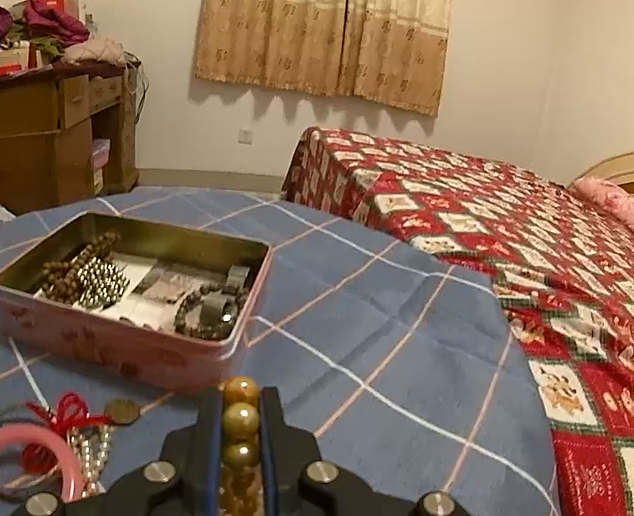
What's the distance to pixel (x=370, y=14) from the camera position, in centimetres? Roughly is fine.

191

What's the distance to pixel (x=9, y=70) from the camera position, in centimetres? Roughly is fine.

84

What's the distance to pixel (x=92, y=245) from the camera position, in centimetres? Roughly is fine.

30

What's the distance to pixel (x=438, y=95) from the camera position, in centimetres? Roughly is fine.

224

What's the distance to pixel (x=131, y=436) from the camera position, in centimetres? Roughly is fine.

19

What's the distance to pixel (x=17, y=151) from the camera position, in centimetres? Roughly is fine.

93

